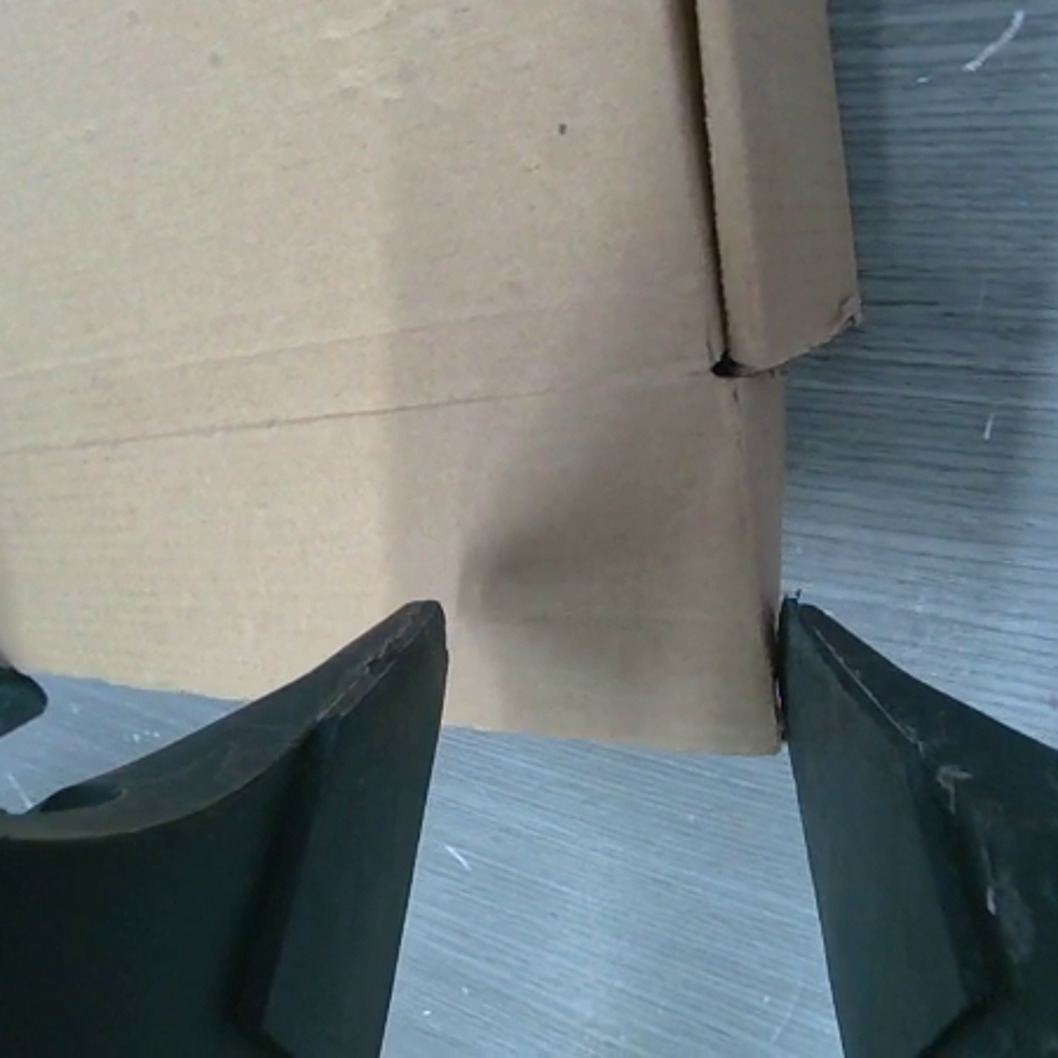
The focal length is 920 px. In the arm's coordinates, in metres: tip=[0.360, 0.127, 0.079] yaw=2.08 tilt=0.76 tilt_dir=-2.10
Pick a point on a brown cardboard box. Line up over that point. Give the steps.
Brown cardboard box: pixel (329, 266)
Spot straight below the gripper: (602, 616)
Offset right in the image ≈ -0.049 m
Offset up in the image ≈ 0.055 m
Image right, in the arm's axes = (cos(yaw), sin(yaw)) = (cos(2.08), sin(2.08)) = (-0.487, 0.873)
Image up, in the arm's axes = (-sin(yaw), cos(yaw)) = (-0.873, -0.487)
Move = offset right × image right + offset up × image up = -0.049 × (-0.487, 0.873) + 0.055 × (-0.873, -0.487) = (-0.024, -0.070) m
Target = tip + move = (0.360, 0.127) + (-0.024, -0.070) = (0.336, 0.057) m
Distance to move = √((-0.024)² + (-0.070)²) = 0.074 m
Lined up already (within 0.02 m)? 0.074 ≥ 0.02, so no
